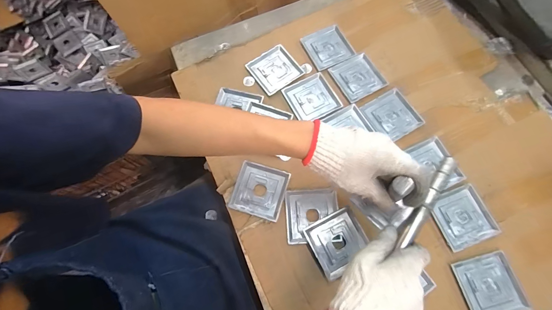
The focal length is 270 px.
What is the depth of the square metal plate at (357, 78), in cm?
56.1
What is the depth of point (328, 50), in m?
0.583
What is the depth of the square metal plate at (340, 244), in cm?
45.3
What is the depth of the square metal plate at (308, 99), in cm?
54.8
